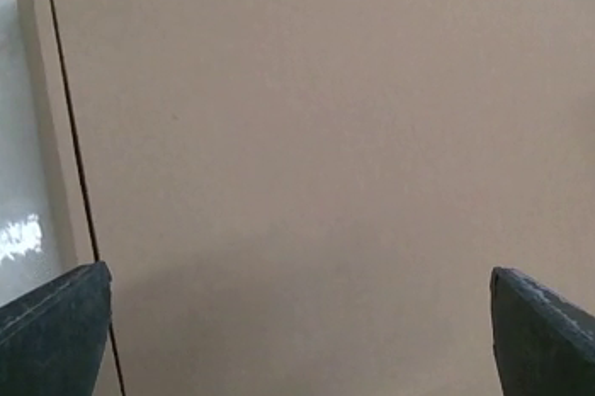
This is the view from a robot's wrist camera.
> Estimate the distance from the fingertips to the paper box at pixel column 310, row 123. (in inches)
3.8 in
